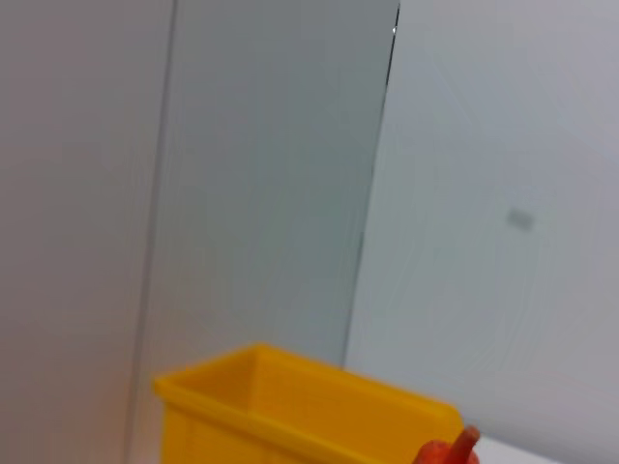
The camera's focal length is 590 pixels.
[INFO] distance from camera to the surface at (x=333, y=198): 71 centimeters
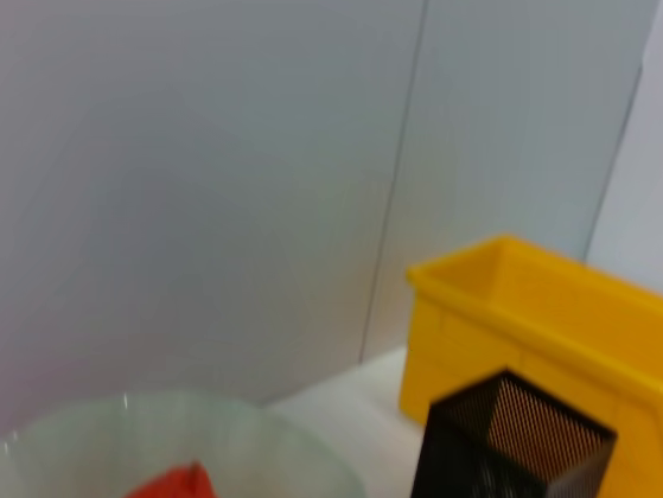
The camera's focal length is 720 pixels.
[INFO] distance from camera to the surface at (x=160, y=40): 37 centimeters
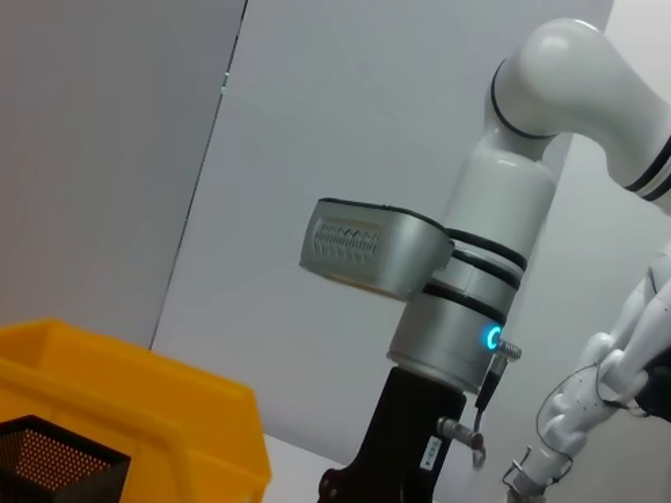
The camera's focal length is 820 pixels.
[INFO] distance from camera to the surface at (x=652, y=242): 248 centimeters
